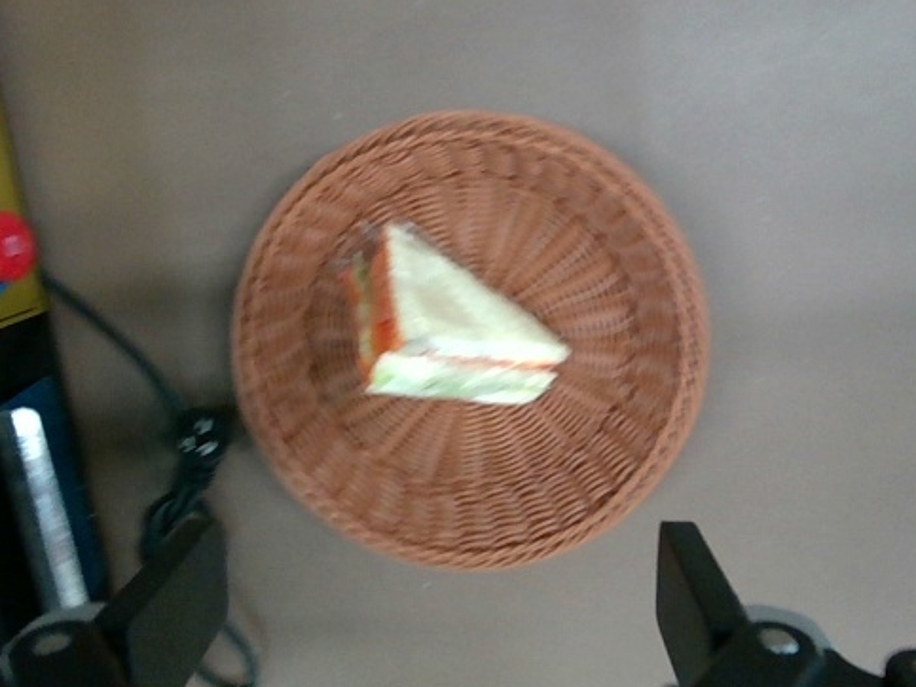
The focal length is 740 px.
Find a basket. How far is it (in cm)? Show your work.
Position in the image: (469, 505)
Opposite edges: (305, 176), (634, 504)
Span in the image = √((634 - 305)² + (504 - 176)²) = 465 px
Real span ≈ 29.5 cm
Depth = focal length × real span / span in the image = 740 × 29.5 / 465 = 46.9 cm
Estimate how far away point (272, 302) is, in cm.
46.2
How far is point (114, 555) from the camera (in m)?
0.540
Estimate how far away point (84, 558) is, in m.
0.488
